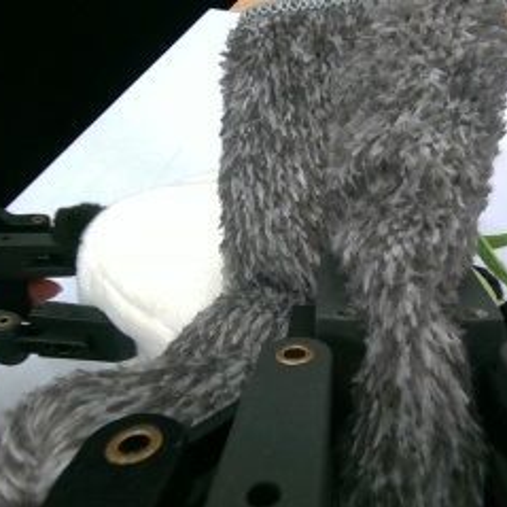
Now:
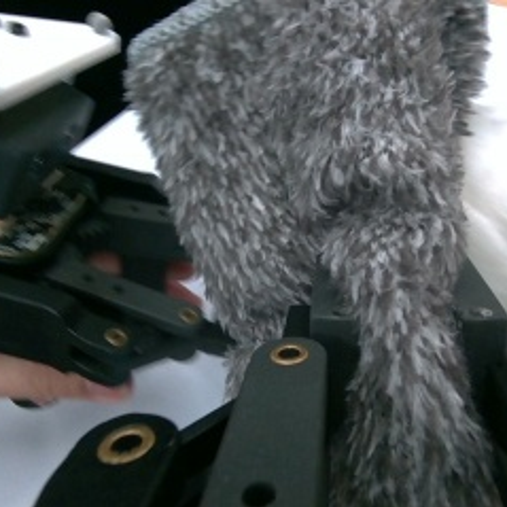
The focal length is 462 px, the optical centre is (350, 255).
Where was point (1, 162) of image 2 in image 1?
out of view
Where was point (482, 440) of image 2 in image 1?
on the gripper
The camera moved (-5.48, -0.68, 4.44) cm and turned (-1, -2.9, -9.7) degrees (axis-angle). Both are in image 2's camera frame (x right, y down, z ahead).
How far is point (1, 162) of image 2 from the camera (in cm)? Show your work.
Match in image 1: out of view, so can't triangulate
Depth ≈ 11.9 cm
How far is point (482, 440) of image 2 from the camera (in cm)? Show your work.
Match in image 1: it moves with the camera, so can't triangulate
Depth ≈ 7.2 cm
